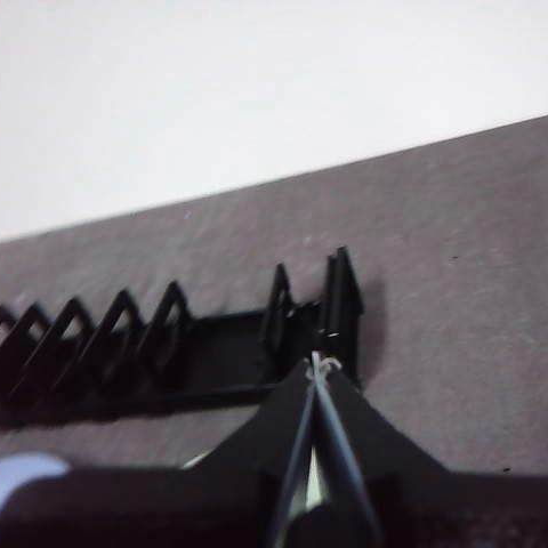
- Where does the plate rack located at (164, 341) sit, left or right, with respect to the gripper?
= left
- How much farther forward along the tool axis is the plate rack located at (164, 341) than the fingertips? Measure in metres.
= 0.343
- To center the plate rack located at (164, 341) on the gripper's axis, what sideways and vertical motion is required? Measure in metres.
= left by 0.156, down by 0.180
